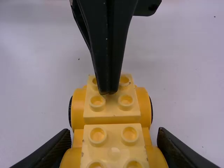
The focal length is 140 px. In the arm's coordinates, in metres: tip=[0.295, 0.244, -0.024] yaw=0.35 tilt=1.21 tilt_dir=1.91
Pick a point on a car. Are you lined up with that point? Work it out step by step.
Car: at (112, 109)
Spot straight below the gripper: (113, 135)
Gap right in the picture: about 0.000 m
Gap up in the picture: about 0.005 m
Picture right, in the arm's axes = (cos(yaw), sin(yaw)) = (cos(0.35), sin(0.35)) = (0.939, 0.343)
Picture up, in the arm's axes = (-sin(yaw), cos(yaw)) = (-0.343, 0.939)
Move = gap right * picture right + gap up * picture up = 0.000 * (0.939, 0.343) + 0.005 * (-0.343, 0.939) = (-0.002, 0.005) m
Target = tip + move = (0.295, 0.244) + (-0.002, 0.005) = (0.293, 0.249) m
Distance to move = sqrt((-0.002)^2 + 0.005^2) = 0.005 m
Lined up (within 0.02 m)? 0.005 < 0.02, so yes
